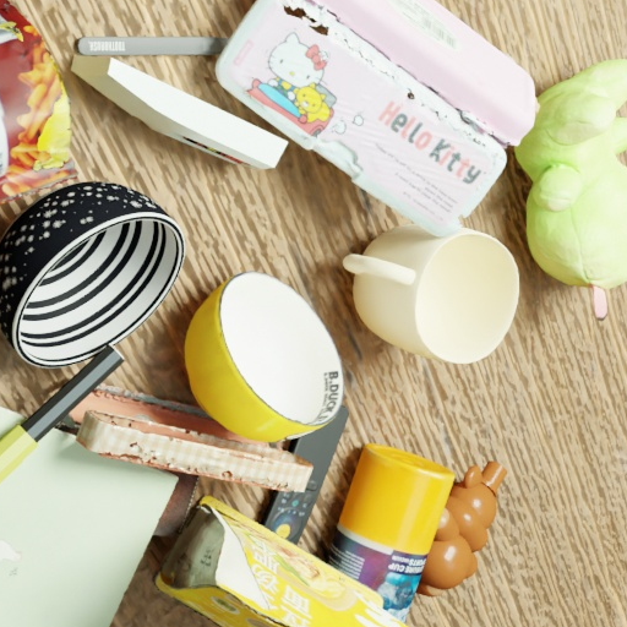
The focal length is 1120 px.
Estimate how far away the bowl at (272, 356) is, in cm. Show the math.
Edges: (263, 273), (263, 441)
True span ≈ 11.4 cm
Span in the image = 441 − 273 = 168 px
Depth = focal length × true span / span in the image = 1120 × 11.4 / 168 = 76.0 cm
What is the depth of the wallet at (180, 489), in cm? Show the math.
Edges: (59, 427), (195, 492)
True span ≈ 10.3 cm
Span in the image = √((195 − 59)² + (492 − 427)²) = 151 px
Depth = focal length × true span / span in the image = 1120 × 10.3 / 151 = 76.4 cm
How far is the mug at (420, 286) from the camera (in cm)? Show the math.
Edges: (352, 293), (519, 293)
True span ≈ 12.3 cm
Span in the image = 519 − 352 = 167 px
Depth = focal length × true span / span in the image = 1120 × 12.3 / 167 = 82.5 cm
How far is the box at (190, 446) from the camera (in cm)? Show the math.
Edges: (70, 413), (311, 470)
True span ≈ 16.8 cm
Span in the image = √((311 − 70)² + (470 − 413)²) = 248 px
Depth = focal length × true span / span in the image = 1120 × 16.8 / 248 = 75.9 cm
